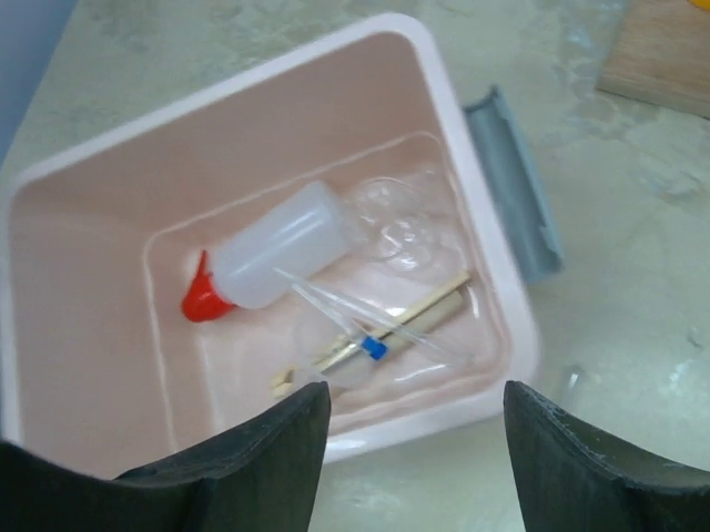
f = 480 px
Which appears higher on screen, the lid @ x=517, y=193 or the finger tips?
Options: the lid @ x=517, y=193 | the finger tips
the lid @ x=517, y=193

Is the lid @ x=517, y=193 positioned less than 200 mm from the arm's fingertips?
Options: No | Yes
Yes

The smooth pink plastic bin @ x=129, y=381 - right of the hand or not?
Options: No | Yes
No

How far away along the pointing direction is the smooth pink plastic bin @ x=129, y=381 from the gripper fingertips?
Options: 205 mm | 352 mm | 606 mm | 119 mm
119 mm

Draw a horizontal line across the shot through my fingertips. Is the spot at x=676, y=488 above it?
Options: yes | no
no

